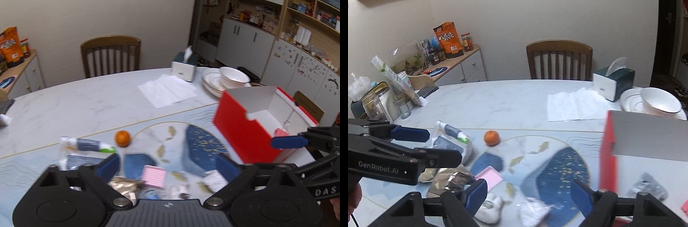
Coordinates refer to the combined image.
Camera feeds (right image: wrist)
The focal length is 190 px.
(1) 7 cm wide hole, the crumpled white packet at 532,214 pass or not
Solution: yes
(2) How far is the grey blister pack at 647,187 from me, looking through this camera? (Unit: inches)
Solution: 11.2 in.
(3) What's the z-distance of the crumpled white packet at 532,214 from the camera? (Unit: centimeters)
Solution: The camera is 26.7 cm from the crumpled white packet at 532,214.
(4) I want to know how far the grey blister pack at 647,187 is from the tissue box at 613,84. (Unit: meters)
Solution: 0.320 m
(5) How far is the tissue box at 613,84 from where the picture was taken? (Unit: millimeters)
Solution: 483 mm.
